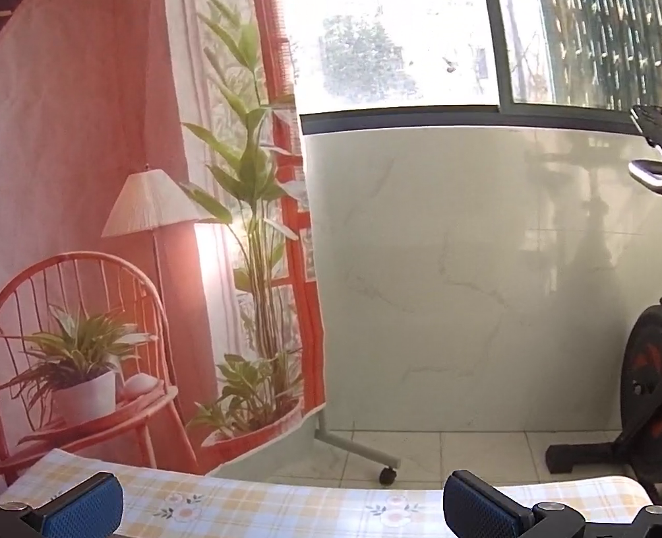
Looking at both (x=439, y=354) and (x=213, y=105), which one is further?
(x=439, y=354)

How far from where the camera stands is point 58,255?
2.677 ft

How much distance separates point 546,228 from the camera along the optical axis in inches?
55.63

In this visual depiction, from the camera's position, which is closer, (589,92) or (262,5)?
(262,5)

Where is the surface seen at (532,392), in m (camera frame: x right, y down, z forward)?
(0.676, 0.382, 1.502)

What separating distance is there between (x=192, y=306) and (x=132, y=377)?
0.687 ft

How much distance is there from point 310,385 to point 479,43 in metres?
1.201

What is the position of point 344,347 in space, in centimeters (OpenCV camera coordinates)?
(4.3, 24.9, 155.7)

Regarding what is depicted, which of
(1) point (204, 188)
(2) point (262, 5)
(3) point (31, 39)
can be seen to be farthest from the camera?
(2) point (262, 5)

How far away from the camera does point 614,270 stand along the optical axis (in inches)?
54.91

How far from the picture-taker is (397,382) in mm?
1559

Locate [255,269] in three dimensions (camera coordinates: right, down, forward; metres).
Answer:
(-0.186, -0.001, 1.212)

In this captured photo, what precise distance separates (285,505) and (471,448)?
3.541 ft

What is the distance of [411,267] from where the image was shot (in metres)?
1.490

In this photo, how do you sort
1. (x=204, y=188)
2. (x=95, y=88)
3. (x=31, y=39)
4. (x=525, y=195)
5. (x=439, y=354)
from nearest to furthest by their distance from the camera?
(x=31, y=39)
(x=95, y=88)
(x=204, y=188)
(x=525, y=195)
(x=439, y=354)

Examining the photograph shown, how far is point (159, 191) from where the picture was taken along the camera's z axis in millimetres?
983

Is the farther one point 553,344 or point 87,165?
point 553,344

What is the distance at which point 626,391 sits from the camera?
1.242 meters

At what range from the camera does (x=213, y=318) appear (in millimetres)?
1114

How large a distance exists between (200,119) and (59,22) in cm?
39.3

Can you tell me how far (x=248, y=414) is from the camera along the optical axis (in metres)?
1.215

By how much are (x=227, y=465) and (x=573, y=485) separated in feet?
2.856

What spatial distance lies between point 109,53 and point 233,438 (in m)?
0.956
